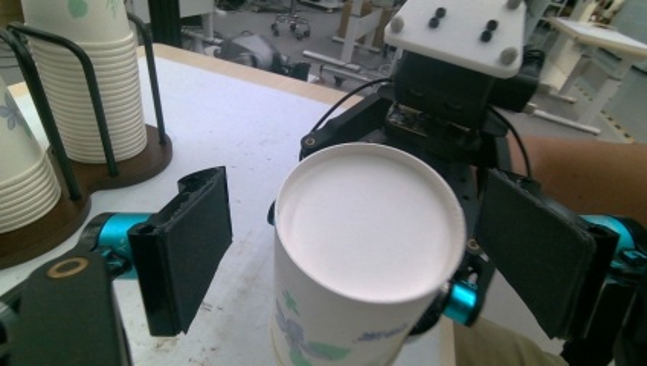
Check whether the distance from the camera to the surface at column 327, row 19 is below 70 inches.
No

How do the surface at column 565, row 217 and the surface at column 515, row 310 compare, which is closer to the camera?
The surface at column 565, row 217

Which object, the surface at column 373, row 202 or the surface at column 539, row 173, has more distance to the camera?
The surface at column 539, row 173

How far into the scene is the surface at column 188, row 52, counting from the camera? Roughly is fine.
26 inches

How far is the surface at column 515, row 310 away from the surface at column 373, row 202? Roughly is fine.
44 inches

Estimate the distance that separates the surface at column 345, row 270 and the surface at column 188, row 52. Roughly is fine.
27 inches

